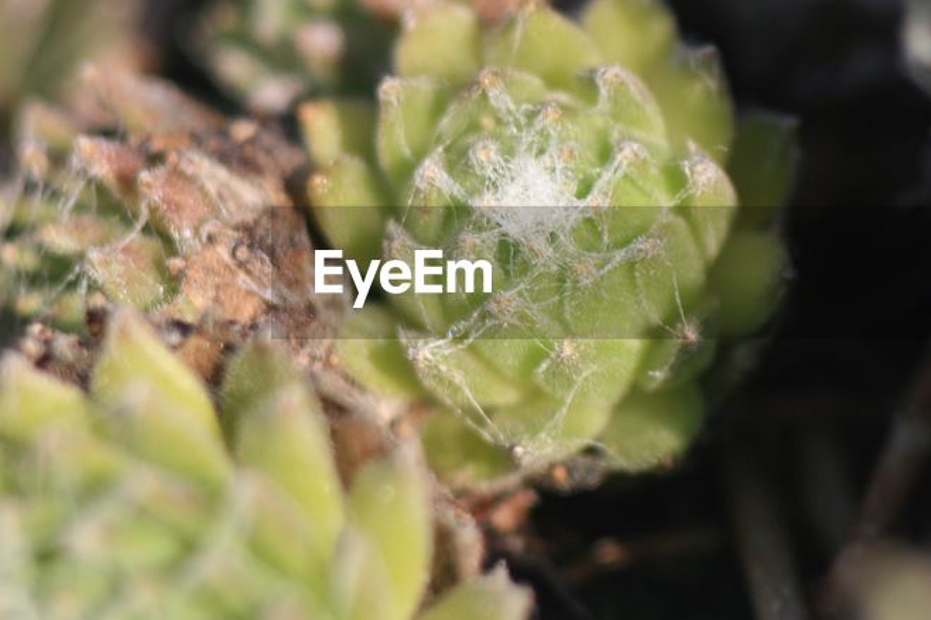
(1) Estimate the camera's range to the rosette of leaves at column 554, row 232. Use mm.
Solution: 107 millimetres
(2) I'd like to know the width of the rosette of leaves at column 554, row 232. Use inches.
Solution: 0.8 inches
